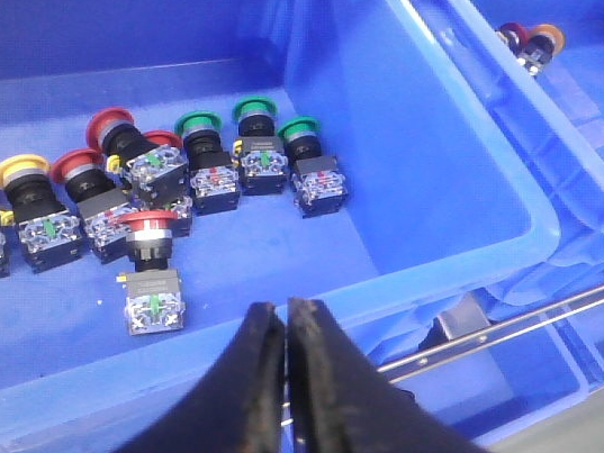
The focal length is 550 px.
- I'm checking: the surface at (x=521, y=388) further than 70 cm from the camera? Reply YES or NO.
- YES
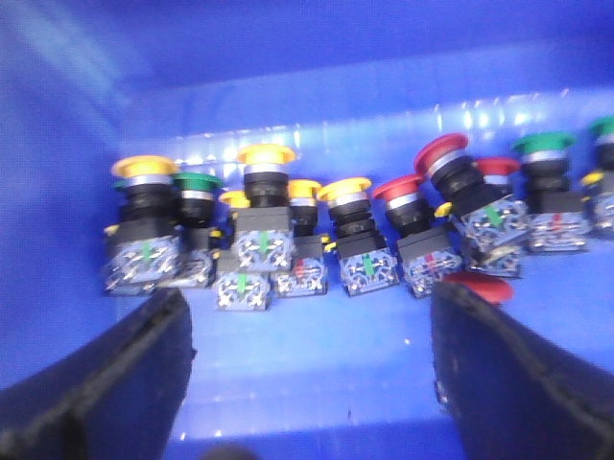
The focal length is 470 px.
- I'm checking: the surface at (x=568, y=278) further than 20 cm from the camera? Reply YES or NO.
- YES
